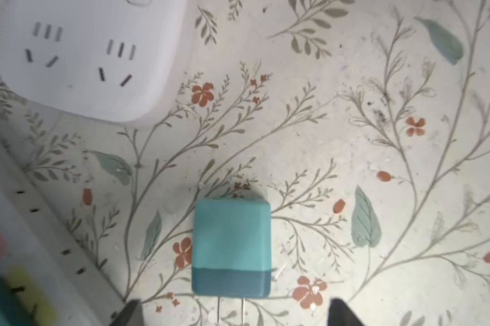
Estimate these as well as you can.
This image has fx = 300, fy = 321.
Question: In the camera image, which side of the square white socket block at (94, 21) is the gripper on: left or right?
1) right 2) left
Answer: 1)

Question: Toward the teal plug: must the square white socket block at (94, 21) shift left or right in the frame?
1) left 2) right
Answer: 2)

Question: Starting at the teal plug in the picture, would you move down or up to reach the square white socket block at (94, 21)?
1) down 2) up
Answer: 2)

